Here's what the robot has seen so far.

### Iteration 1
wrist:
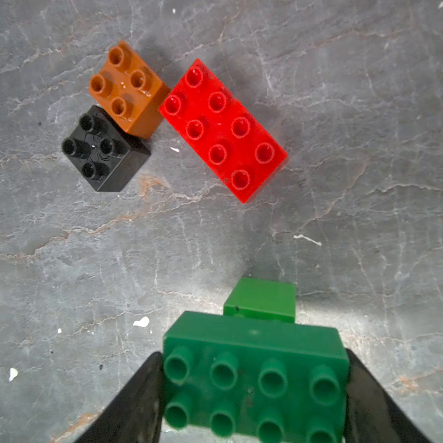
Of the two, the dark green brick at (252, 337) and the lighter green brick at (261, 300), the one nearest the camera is the dark green brick.

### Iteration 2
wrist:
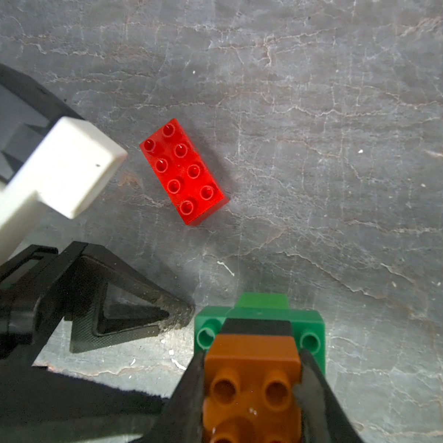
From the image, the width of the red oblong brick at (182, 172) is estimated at 3.2 cm.
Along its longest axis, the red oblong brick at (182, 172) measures 6.6 cm.
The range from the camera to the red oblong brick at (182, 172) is 16.9 cm.
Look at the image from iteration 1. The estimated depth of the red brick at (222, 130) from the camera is 12.3 cm.
